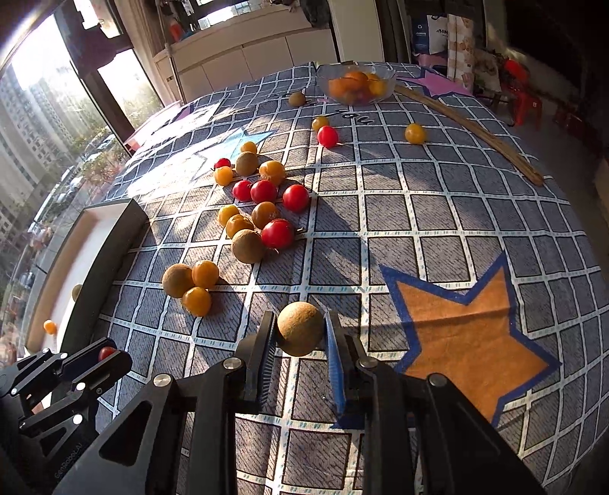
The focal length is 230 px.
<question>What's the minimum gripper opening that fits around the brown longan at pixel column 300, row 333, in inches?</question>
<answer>0.9in</answer>
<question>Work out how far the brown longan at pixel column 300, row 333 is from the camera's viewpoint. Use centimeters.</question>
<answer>10.6cm</answer>
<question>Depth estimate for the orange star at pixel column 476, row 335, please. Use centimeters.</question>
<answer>10.8cm</answer>
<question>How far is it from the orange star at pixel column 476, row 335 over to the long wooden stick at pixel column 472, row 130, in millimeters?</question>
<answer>265mm</answer>
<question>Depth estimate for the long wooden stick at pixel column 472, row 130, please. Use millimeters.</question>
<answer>206mm</answer>
